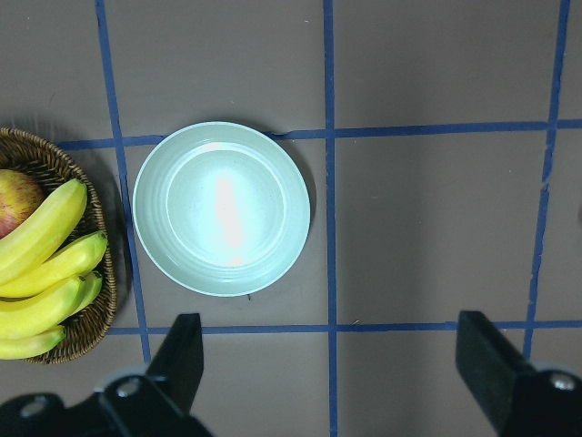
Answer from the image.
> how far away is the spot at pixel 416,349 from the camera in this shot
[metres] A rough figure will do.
Maybe 0.53 m.
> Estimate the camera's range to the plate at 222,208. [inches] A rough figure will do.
That's 19 in.
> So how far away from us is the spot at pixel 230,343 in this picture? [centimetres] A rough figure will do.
53 cm or so.
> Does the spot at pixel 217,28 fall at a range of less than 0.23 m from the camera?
No.
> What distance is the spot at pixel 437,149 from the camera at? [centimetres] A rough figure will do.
Maybe 47 cm.
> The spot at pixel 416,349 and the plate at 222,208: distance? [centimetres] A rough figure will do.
~29 cm
